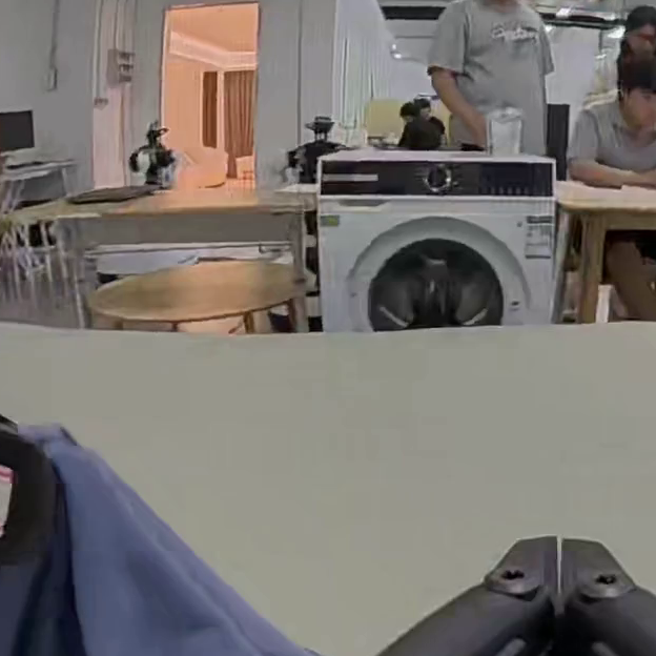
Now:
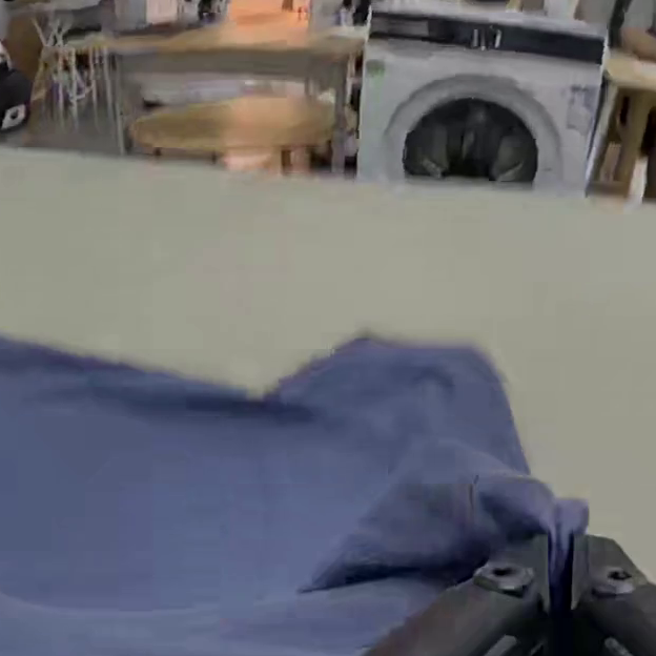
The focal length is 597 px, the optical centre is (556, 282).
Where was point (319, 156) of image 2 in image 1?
[281, 319]
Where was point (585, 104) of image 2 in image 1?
[542, 234]
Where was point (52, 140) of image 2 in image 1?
[11, 315]
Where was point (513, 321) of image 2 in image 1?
[515, 458]
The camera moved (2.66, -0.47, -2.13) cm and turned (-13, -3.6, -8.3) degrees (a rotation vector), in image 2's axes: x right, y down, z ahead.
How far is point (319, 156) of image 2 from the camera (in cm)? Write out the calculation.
Match in image 1: (281, 319)
Lens distortion: too large to triangulate
Estimated depth ≈ 167.8 cm
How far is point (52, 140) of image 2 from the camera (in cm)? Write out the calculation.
Match in image 1: (11, 315)
Lens distortion: too large to triangulate
Estimated depth ≈ 260.9 cm
